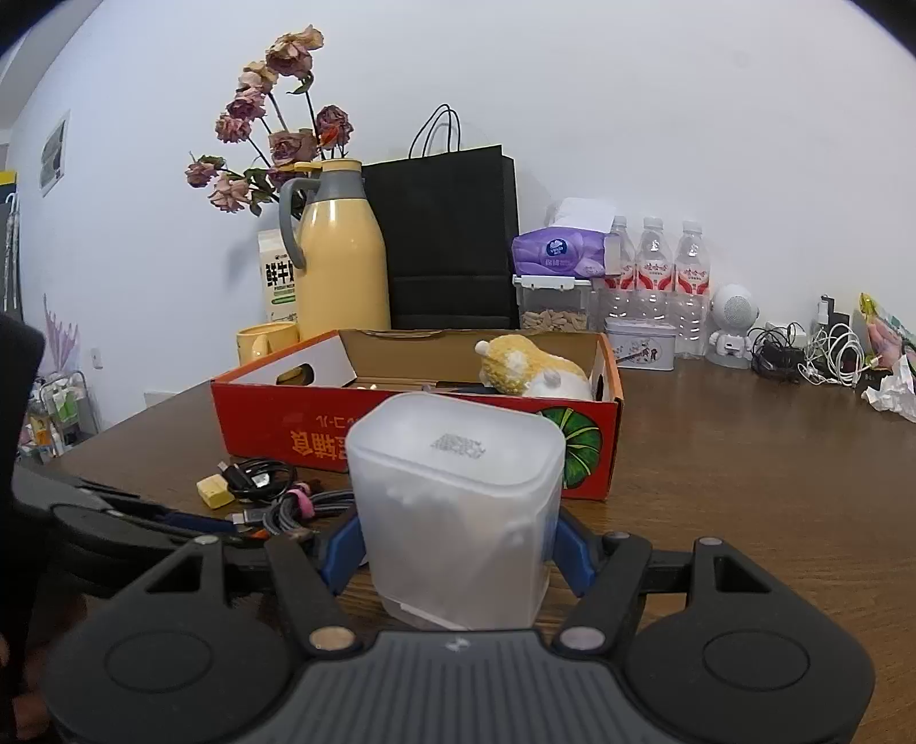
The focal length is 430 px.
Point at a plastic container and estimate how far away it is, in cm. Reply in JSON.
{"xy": [456, 484], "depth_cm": 10.0}
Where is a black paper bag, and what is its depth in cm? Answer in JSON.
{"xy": [446, 213], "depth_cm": 59.5}
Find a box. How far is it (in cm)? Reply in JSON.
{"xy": [300, 419], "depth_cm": 30.3}
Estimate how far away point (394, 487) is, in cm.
10.8
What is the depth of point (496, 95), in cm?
58.9
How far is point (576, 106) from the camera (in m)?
0.56
